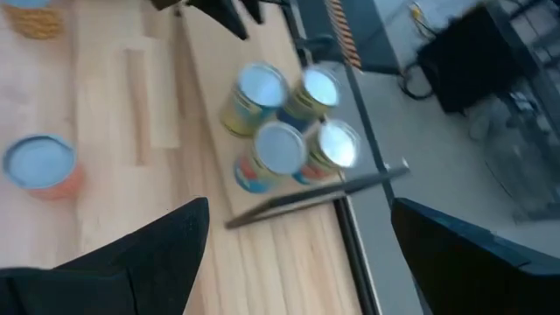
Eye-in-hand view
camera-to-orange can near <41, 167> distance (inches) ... 12.4
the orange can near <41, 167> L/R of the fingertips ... left
